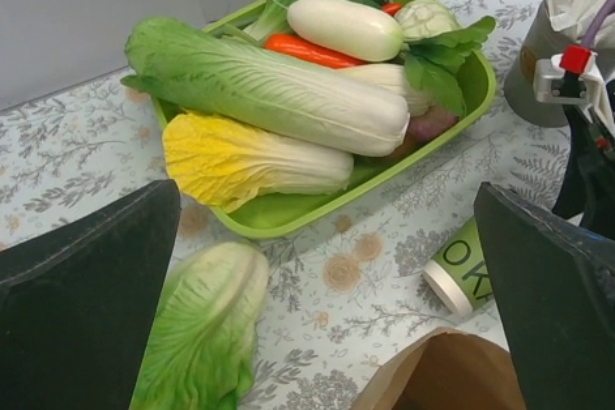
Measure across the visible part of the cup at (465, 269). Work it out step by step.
Physical span: about 6.2 cm
Endpoints: (444, 244), (488, 296)
Span in pixels = sqrt((488 - 444)^2 + (296 - 244)^2) = 68 px
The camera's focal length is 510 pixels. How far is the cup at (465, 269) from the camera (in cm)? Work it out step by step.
Distance from the camera = focal length * physical span / span in pixels = 510 * 6.2 / 68 = 46.5 cm
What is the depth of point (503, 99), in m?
0.660
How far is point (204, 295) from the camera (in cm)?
46.4
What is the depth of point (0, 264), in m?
0.084
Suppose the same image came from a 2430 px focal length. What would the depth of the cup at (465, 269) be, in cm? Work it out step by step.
Distance from the camera = focal length * physical span / span in pixels = 2430 * 6.2 / 68 = 221.6 cm
